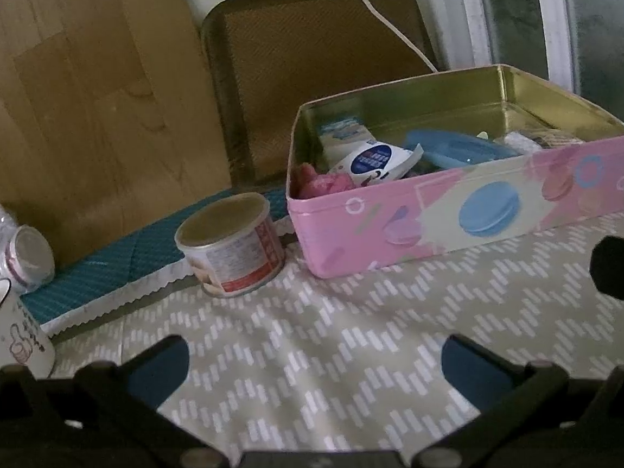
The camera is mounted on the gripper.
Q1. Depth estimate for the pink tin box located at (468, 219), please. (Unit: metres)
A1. Approx. 0.280 m.

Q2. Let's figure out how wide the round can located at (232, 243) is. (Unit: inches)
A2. Approx. 3.0 in.

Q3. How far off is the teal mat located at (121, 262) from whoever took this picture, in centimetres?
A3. Approx. 44.3 cm.

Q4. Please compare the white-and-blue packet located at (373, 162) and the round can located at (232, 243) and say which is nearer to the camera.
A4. The round can.

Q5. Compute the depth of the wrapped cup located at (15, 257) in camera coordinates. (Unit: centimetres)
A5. Approx. 41.9 cm.

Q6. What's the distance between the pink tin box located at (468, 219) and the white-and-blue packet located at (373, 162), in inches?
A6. Approx. 5.3 in.

